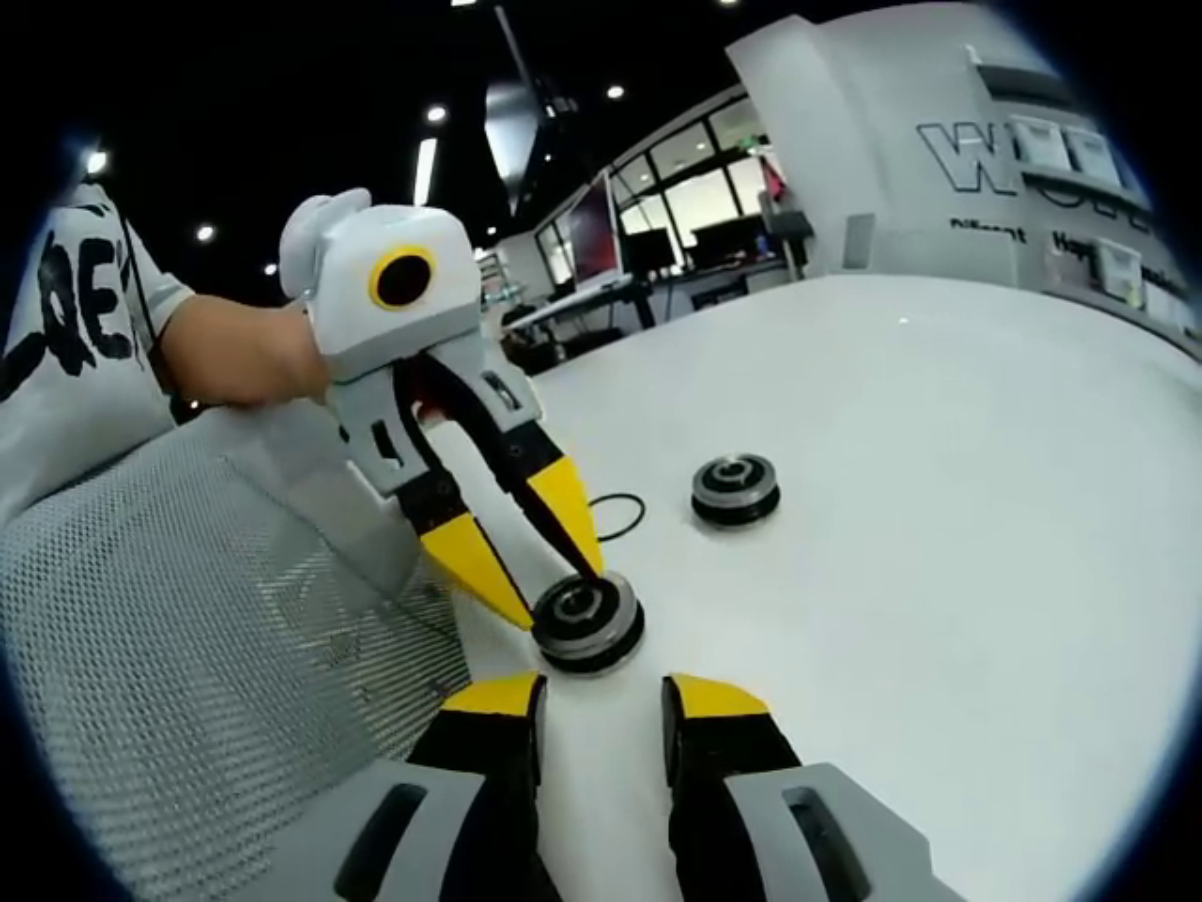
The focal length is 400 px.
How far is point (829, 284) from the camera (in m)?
0.680
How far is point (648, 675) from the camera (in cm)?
12.9
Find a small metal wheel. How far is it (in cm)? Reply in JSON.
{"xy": [590, 624], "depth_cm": 13.2}
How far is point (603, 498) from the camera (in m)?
0.236
